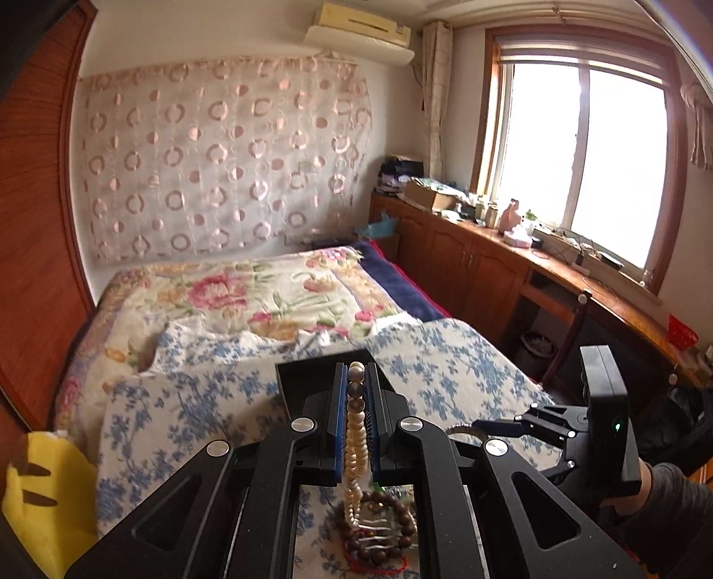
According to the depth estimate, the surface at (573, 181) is 116.7 centimeters from the camera.
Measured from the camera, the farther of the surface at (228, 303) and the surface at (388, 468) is the surface at (228, 303).
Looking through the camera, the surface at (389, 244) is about 200.8 centimeters away.
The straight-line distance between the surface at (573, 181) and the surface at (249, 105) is 219.6 centimeters.
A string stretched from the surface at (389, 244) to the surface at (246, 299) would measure 125.1 centimeters.
